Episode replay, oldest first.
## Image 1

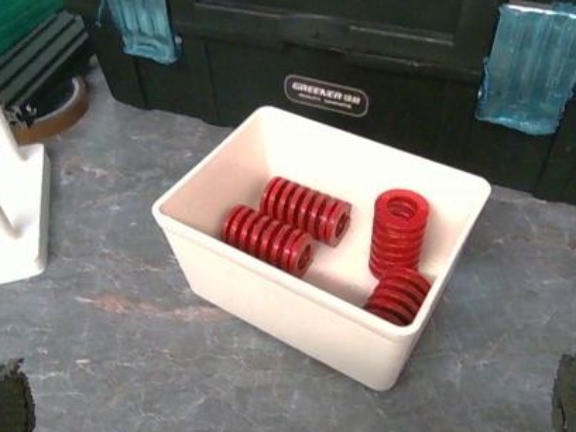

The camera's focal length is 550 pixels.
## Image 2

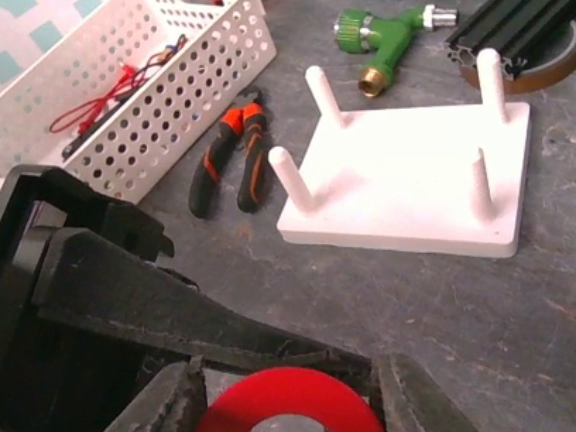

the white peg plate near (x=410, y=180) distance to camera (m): 0.376
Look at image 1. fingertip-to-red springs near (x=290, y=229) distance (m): 0.224
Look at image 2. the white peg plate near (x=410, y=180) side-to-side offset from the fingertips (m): 0.089 to the right
